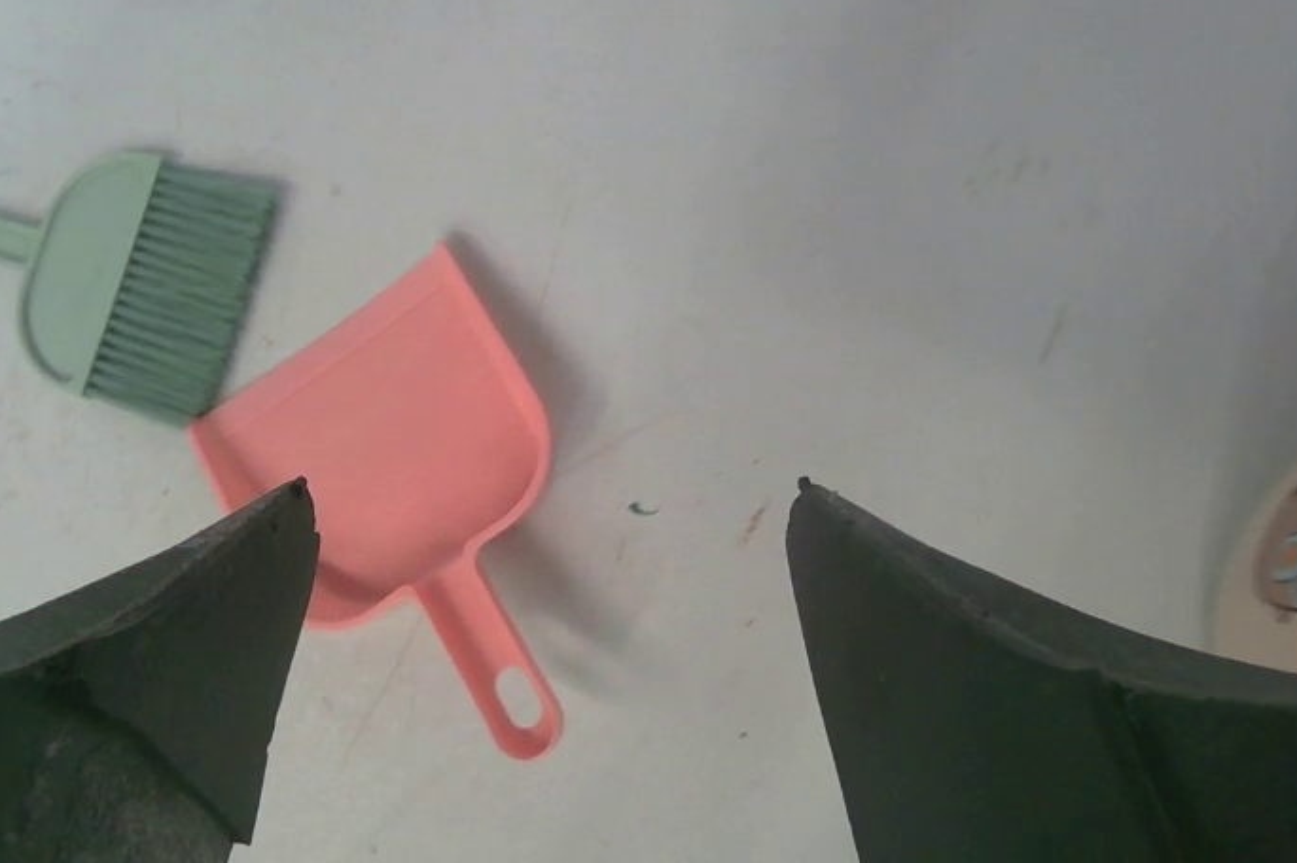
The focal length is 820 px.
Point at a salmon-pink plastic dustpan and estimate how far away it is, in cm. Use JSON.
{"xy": [394, 413], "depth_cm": 36.4}
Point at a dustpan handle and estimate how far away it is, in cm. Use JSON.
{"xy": [461, 602], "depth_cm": 32.1}
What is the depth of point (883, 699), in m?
0.105
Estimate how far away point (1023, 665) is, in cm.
7.5
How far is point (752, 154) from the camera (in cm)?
35.2
